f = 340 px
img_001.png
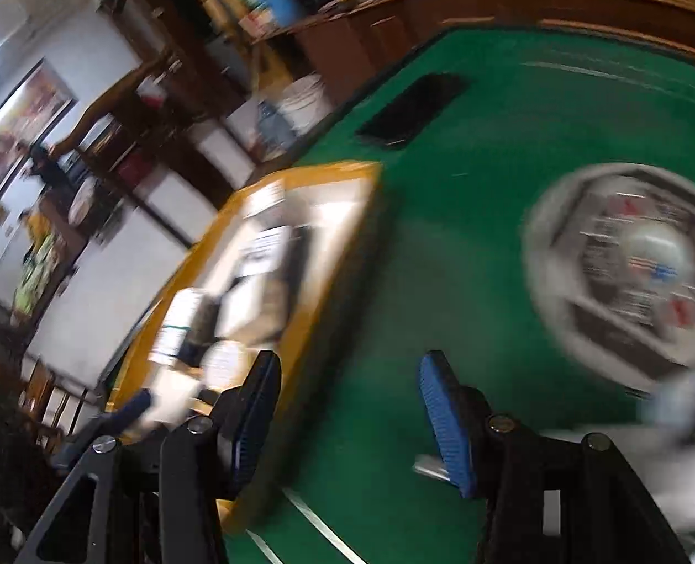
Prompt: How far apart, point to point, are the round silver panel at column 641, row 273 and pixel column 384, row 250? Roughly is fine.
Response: 20cm.

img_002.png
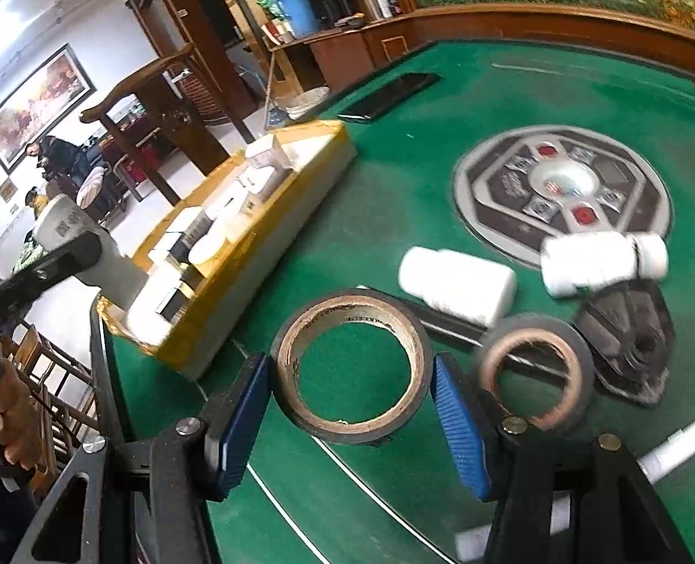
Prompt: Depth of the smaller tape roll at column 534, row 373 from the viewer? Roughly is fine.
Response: 15cm.

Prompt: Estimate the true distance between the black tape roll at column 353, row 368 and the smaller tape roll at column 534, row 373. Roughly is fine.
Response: 11cm.

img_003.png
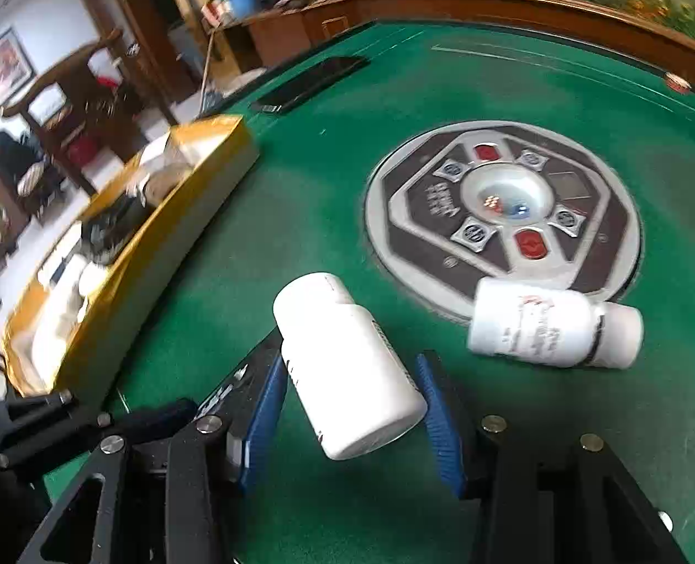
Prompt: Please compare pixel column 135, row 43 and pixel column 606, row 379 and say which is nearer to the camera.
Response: Pixel column 606, row 379.

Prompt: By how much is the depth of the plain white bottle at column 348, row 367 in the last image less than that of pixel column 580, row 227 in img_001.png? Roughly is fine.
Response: 10cm.

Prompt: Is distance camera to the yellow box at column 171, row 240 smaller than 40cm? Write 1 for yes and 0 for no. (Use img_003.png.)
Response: 1

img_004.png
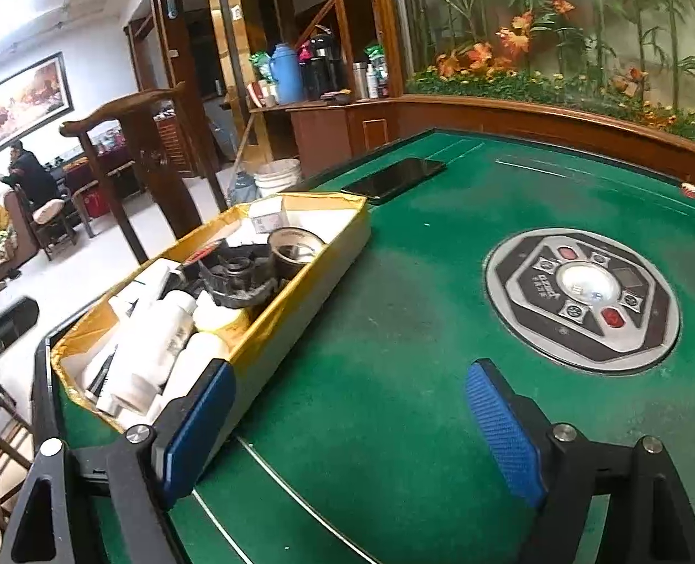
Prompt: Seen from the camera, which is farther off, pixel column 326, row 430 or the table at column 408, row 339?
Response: The table at column 408, row 339.

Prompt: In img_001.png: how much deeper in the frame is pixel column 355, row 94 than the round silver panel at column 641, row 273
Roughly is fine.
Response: 28cm.

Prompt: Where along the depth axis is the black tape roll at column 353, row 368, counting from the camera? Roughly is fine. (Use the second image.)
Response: 20cm.

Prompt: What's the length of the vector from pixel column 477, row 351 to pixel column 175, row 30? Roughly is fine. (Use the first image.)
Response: 386cm.

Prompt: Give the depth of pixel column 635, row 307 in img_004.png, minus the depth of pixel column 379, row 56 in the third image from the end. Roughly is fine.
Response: -111cm.

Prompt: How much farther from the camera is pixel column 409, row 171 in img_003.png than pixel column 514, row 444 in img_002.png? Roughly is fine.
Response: 17cm.

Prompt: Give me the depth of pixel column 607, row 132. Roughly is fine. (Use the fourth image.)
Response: 83cm.

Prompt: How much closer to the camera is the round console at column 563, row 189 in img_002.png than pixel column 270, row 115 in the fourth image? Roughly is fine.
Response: 172cm.

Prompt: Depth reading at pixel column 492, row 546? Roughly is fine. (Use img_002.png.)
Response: 4cm.

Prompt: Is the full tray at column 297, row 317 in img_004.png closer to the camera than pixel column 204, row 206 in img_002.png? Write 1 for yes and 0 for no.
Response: 1

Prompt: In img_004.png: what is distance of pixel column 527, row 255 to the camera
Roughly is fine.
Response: 29cm.

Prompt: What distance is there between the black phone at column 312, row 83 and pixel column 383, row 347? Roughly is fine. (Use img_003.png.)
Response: 37cm.

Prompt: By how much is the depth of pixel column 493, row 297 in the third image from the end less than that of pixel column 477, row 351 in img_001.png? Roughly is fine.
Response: 3cm.

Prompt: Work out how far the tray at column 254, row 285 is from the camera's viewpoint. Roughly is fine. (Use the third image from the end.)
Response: 27cm.

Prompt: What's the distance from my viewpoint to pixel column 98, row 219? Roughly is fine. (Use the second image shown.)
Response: 308cm.

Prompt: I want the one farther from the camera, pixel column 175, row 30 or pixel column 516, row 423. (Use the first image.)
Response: Pixel column 175, row 30.

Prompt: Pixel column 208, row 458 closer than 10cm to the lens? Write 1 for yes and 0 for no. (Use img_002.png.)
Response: 1

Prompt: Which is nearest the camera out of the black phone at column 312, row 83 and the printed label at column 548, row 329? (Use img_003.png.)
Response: The printed label.

